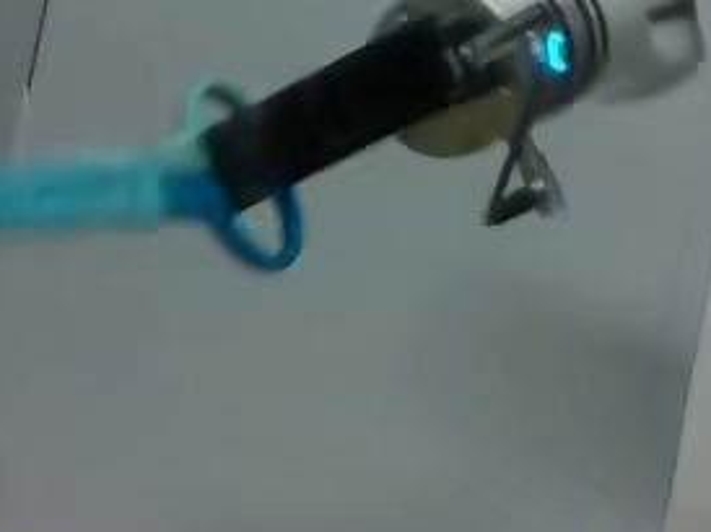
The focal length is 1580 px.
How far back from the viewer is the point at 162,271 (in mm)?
890

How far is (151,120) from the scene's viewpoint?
89.4cm

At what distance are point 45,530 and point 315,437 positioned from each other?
166mm

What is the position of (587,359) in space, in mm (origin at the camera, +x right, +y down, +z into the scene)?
(121, 49, 846)

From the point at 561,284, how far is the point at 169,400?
0.226 metres

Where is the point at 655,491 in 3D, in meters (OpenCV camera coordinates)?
(0.152, 0.115, 0.836)

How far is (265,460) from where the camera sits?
87.5cm

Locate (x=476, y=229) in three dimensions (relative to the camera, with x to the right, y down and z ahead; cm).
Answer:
(6.5, -2.0, 86.0)

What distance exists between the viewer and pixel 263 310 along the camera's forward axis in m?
0.879

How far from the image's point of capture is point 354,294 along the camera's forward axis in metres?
0.870

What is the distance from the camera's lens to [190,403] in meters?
0.884

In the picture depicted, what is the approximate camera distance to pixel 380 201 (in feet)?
2.852

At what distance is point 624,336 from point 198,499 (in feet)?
0.814

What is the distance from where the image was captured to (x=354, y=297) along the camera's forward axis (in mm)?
870

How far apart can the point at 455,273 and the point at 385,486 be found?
12.1 cm

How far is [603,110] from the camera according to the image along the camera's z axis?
0.852 m

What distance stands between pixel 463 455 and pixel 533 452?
37mm

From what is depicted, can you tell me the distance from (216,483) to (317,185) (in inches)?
6.89
